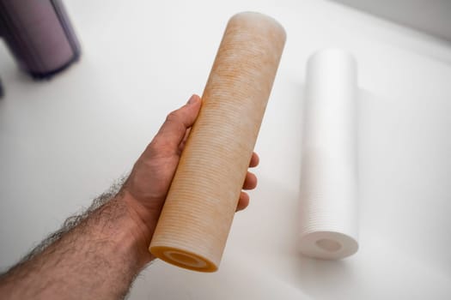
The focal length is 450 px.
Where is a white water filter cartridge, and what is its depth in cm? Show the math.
Position in the image: (330, 157)
Opposite edges: (326, 258), (332, 49)
Apparent size = √((332 − 326)² + (258 − 49)²) = 209 px
Actual size ≈ 24.3 cm
Distance = focal length × actual size / apparent size = 450 × 24.3 / 209 = 52.3 cm
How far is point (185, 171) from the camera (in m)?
0.42
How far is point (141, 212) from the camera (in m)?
0.48
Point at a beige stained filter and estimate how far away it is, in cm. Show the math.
Position in the image: (221, 146)
Opposite edges: (182, 267), (262, 15)
Apparent size = √((262 − 182)² + (267 − 15)²) = 264 px
Actual size ≈ 24.7 cm
Distance = focal length × actual size / apparent size = 450 × 24.7 / 264 = 42.1 cm
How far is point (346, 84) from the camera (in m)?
0.58
